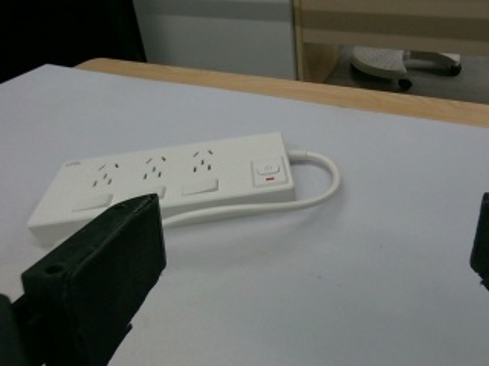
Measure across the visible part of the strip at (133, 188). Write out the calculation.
Actual span ≈ 21.1 cm
Edge pixels: (38, 205), (288, 161)
Span in the image = sqrt((288 - 38)^2 + (205 - 161)^2) = 254 px
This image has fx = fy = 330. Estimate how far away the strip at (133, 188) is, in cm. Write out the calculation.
Distance from the camera = focal length * actual span / span in the image = 330 * 21.1 / 254 = 27.4 cm
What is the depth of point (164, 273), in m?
0.240
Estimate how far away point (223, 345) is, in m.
0.198
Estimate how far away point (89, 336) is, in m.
0.061
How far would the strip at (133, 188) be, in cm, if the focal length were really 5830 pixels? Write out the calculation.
Distance from the camera = focal length * actual span / span in the image = 5830 * 21.1 / 254 = 484.3 cm
